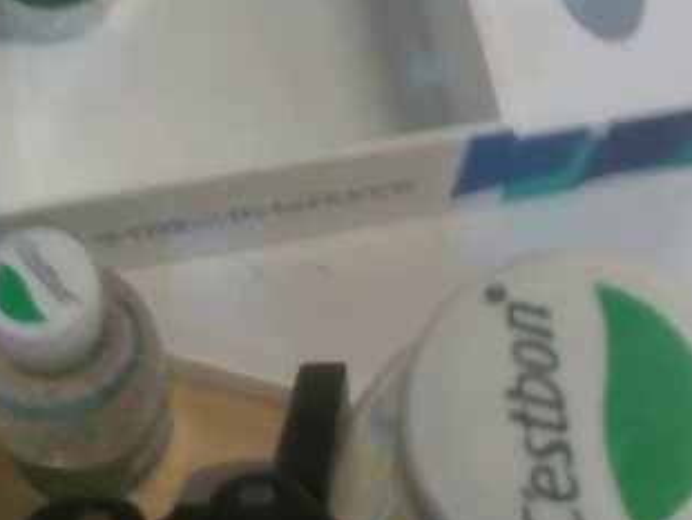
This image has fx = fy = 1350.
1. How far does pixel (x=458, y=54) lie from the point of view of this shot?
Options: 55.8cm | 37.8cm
55.8cm
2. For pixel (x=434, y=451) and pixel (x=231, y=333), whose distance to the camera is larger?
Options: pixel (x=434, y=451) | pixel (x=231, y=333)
pixel (x=231, y=333)
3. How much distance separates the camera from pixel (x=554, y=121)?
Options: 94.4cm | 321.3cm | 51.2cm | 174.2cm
51.2cm
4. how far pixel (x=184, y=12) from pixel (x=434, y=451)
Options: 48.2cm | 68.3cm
48.2cm
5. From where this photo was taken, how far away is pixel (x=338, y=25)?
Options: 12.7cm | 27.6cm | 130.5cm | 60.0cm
60.0cm
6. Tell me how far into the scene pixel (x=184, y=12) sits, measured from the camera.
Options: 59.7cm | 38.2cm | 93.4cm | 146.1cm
59.7cm
